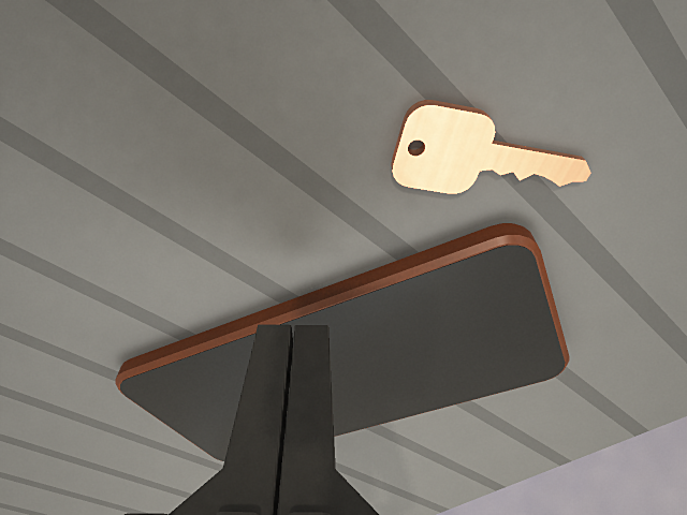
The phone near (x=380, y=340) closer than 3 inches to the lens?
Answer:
No.
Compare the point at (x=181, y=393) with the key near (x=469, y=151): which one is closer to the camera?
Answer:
Closer: the key near (x=469, y=151)
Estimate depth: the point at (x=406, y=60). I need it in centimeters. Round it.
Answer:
Close to 9 centimeters.
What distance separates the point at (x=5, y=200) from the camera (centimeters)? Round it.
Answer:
11 centimeters.
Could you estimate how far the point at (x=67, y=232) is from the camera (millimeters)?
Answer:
121 millimeters.
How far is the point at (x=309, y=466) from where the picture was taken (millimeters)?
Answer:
Around 80 millimeters.
